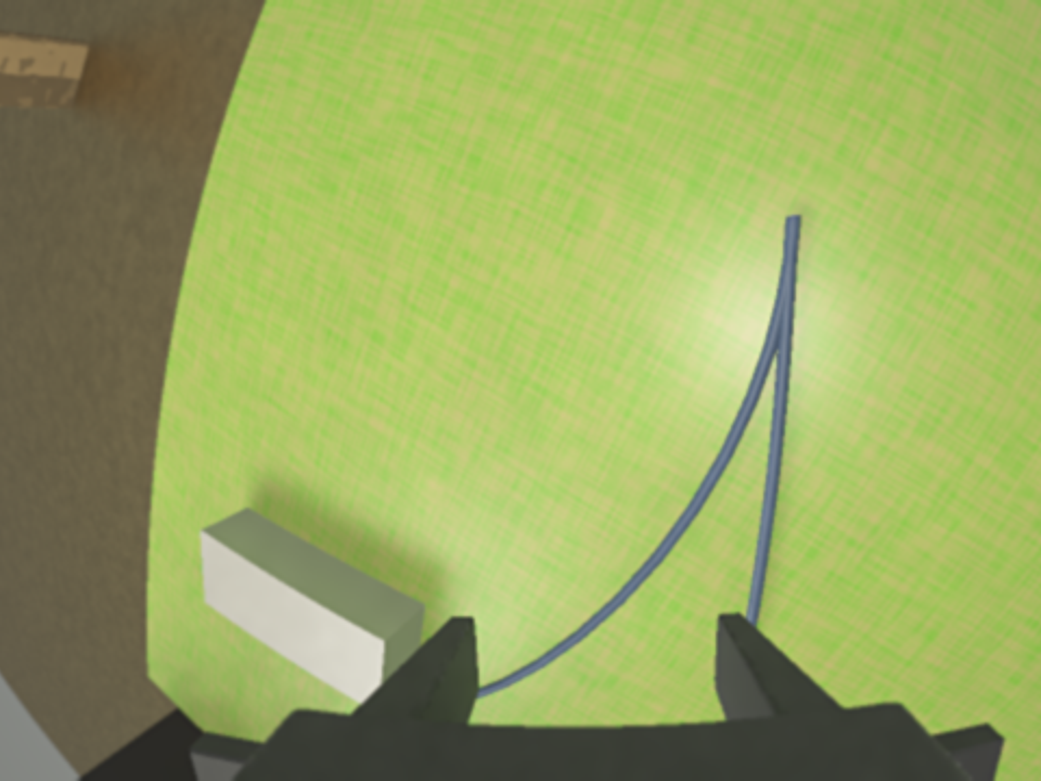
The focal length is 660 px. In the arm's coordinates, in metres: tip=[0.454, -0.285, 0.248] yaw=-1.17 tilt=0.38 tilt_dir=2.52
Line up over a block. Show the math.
Block: at (309, 604)
Going straight down, the gripper lands at: (710, 445)
Gap right in the picture ≈ -0.194 m
Gap up in the picture ≈ -0.093 m
Picture right, in the arm's axes = (cos(yaw), sin(yaw)) = (cos(-1.17), sin(-1.17)) = (0.390, -0.921)
Picture up, in the arm's axes = (-sin(yaw), cos(yaw)) = (0.921, 0.390)
Move = gap right × picture right + gap up × picture up = -0.194 × (0.390, -0.921) + (-0.093) × (0.921, 0.390) = (-0.161, 0.142) m
Goal = tip + move = (0.454, -0.285) + (-0.161, 0.142) = (0.293, -0.143) m
Length of the move = √((-0.161)² + 0.142²) = 0.215 m
Lined up before moving (within 0.02 m)? 0.215 ≥ 0.02, so no
